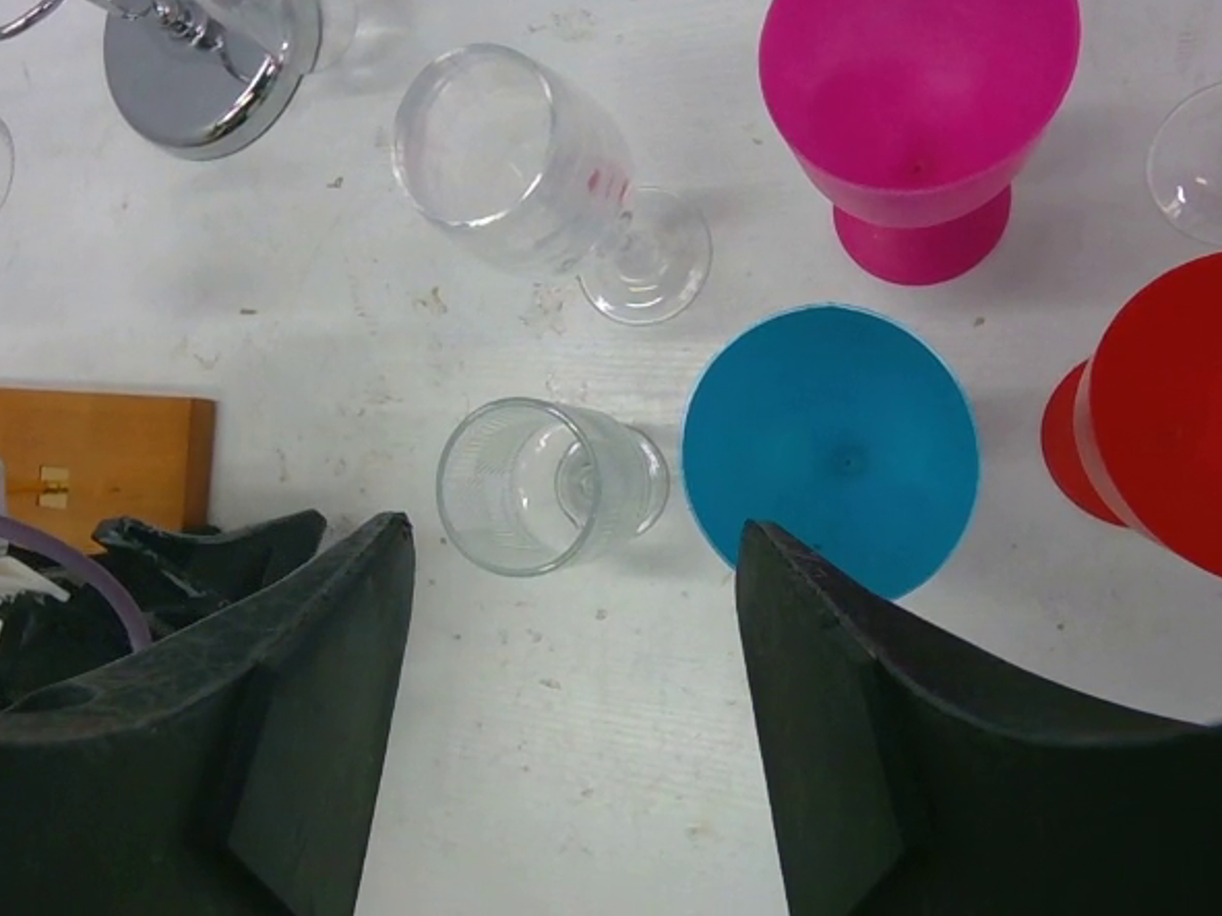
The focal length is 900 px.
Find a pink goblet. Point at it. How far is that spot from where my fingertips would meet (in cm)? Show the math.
Where the fingertips would meet: at (570, 528), depth ≈ 14.9 cm
Pink goblet: at (921, 38), depth ≈ 25.7 cm
Forward = object depth - fingertip depth = 25.7 - 14.9 = 10.8 cm
Right of the fingertips ≈ 9.9 cm
Down from the fingertips ≈ -12.8 cm
Straight-line distance = √(forward² + right² + down²) = √(10.8² + 9.9² + (-12.8)²) = 19.5 cm
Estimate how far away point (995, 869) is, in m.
0.06
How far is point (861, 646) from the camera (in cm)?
8.9
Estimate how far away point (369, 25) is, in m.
0.51
